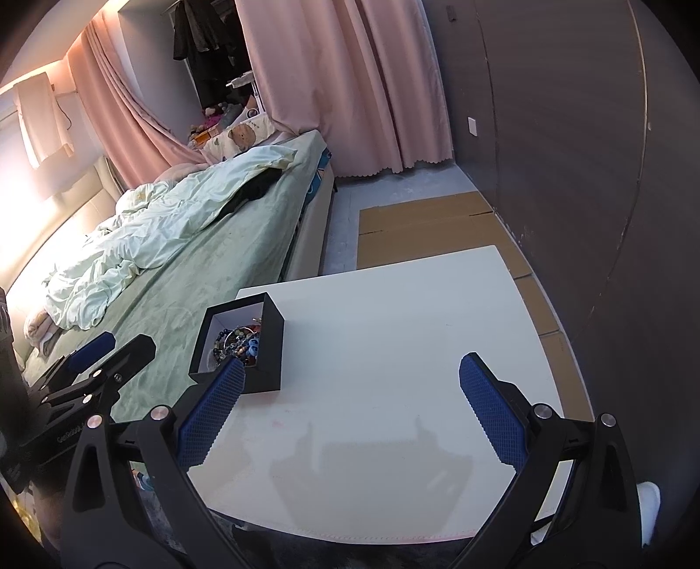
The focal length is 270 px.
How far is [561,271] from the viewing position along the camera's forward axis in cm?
63.5

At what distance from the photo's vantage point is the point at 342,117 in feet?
4.632

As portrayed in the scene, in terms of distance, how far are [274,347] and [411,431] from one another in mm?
193

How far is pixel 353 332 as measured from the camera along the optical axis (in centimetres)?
33.7

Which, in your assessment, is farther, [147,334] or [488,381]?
[147,334]

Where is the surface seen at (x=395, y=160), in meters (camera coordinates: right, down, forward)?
(0.281, -0.757, 1.557)

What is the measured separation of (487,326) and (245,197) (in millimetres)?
794

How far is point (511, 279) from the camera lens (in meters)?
0.317

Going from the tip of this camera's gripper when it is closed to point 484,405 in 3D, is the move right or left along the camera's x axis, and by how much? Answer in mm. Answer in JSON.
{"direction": "right", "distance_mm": 47}

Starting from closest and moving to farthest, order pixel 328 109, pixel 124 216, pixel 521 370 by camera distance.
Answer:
pixel 521 370 < pixel 124 216 < pixel 328 109

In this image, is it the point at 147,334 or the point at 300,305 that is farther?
the point at 147,334

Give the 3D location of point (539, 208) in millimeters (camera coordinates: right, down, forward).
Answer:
(624, -238, 705)

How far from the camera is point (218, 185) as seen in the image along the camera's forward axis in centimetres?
82.5

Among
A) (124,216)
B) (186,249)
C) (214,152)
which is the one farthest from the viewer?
(214,152)

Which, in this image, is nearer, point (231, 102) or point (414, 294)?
point (414, 294)

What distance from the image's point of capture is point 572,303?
0.590 m

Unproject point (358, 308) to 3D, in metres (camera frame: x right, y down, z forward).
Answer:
(0.010, 0.037, 0.365)

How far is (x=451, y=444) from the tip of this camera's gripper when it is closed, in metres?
0.169

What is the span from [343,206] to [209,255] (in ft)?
3.484

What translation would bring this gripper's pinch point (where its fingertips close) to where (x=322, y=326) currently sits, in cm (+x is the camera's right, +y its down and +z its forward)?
(-3.9, 2.5, 22.9)

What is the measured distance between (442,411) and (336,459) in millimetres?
117

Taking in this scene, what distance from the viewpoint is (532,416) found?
0.058 metres

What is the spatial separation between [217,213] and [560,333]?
1.146m

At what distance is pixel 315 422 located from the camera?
0.857 ft

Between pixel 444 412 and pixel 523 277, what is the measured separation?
2.690 ft

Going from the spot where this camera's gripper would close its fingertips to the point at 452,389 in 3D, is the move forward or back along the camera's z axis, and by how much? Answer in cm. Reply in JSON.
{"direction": "forward", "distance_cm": 11.8}

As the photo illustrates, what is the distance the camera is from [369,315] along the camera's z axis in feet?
1.148
